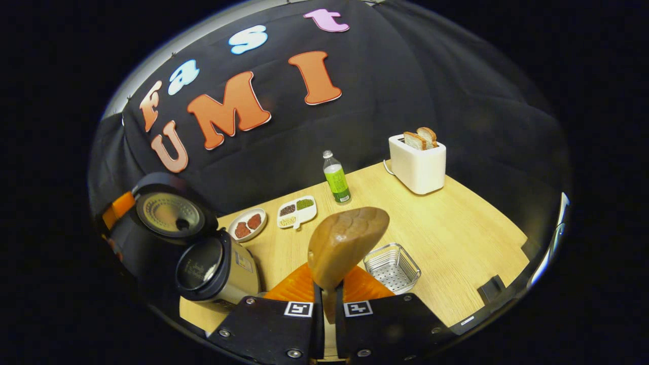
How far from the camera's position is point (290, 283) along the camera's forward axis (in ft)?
0.303

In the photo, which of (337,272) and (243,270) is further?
(243,270)

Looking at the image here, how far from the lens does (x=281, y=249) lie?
1.446 feet

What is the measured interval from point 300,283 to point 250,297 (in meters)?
0.039

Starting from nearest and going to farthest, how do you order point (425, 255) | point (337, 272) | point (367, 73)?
point (337, 272) < point (425, 255) < point (367, 73)

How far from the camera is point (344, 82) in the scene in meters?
0.524

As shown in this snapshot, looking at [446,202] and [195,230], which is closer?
[195,230]

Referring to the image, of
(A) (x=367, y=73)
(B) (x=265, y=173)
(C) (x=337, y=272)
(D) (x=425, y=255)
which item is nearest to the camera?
(C) (x=337, y=272)

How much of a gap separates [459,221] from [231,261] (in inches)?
20.65

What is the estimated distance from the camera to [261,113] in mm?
553

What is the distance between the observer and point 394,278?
0.242 m

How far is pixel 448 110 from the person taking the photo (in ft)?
1.696

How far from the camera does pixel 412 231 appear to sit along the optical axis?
33.6 centimetres

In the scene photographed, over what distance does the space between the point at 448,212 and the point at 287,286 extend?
42.7 centimetres

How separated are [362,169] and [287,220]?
41.0cm

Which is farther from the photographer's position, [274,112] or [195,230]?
[274,112]

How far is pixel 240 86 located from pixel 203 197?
0.672 m

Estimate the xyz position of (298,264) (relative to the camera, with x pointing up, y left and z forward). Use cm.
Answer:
(-22.8, 6.8, 36.8)

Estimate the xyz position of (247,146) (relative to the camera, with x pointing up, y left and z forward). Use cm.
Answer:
(19.2, 33.4, 62.3)

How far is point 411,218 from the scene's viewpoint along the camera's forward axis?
1.224 feet

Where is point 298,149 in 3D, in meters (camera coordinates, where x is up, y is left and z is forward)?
(0.176, 0.114, 0.661)

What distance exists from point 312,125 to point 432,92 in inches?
24.83

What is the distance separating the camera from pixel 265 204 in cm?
73.6
